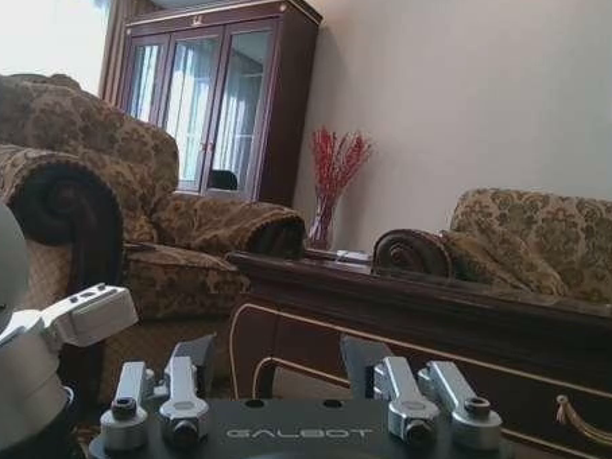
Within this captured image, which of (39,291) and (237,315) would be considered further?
(39,291)

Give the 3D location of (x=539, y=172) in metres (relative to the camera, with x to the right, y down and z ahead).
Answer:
(1.197, -0.292, 2.836)

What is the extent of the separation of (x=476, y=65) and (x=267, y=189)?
4.578 feet

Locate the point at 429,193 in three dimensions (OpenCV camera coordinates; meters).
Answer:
(0.700, -0.209, 3.117)

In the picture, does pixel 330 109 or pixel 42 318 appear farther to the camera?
pixel 330 109

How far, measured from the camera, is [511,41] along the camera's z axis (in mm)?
2973

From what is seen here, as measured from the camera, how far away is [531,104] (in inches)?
113.83

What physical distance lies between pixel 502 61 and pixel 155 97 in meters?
2.31

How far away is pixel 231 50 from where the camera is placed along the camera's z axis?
137.19 inches

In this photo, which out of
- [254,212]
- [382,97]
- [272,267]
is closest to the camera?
[272,267]

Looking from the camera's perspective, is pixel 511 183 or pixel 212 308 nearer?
pixel 212 308

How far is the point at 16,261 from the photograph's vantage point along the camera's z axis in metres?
0.27

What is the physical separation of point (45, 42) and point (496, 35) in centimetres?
303.4

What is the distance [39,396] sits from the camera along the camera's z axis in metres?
0.28

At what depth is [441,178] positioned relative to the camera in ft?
10.14

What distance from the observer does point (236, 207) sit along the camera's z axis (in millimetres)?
1998

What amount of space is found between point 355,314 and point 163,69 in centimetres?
328.9

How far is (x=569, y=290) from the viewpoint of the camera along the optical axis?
2.30 m

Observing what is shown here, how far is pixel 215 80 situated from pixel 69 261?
8.295 feet

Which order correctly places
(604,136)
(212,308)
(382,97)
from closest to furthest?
(212,308), (604,136), (382,97)

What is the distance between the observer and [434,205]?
10.140ft

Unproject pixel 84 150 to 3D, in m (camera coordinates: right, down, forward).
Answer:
(-0.797, -0.286, 1.826)

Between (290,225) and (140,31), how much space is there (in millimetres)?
2767
